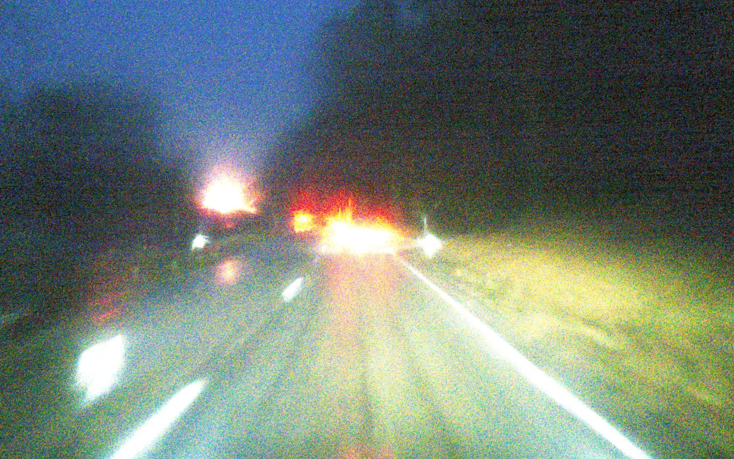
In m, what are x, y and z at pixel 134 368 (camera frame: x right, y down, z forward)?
(-2.25, 1.28, 6.26)

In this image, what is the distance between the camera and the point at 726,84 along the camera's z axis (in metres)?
14.9

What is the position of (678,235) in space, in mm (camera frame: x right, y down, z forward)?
(5344, 92, 11020)

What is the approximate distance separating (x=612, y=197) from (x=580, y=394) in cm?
1234

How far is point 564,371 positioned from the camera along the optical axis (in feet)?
22.8

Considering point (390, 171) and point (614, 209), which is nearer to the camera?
point (614, 209)

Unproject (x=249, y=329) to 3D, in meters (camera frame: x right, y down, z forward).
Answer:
(-1.74, 1.41, 9.54)

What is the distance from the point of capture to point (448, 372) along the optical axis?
22.4 ft

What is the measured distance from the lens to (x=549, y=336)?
8.34 metres

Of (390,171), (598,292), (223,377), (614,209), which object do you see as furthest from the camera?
(390,171)

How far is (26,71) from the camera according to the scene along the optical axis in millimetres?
16181

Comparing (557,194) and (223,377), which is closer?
(223,377)

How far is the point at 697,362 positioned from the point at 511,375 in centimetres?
180

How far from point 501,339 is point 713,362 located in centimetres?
274

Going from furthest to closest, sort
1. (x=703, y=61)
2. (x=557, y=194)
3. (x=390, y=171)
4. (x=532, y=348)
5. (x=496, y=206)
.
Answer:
(x=390, y=171), (x=496, y=206), (x=557, y=194), (x=703, y=61), (x=532, y=348)

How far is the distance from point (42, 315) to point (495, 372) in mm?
4361

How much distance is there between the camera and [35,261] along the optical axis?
5254mm

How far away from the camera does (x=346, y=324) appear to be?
9963mm

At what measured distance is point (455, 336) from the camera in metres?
9.11

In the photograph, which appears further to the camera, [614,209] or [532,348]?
[614,209]

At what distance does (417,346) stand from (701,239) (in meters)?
5.10

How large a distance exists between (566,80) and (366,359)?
16547 mm

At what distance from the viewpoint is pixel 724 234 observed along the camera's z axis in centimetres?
992
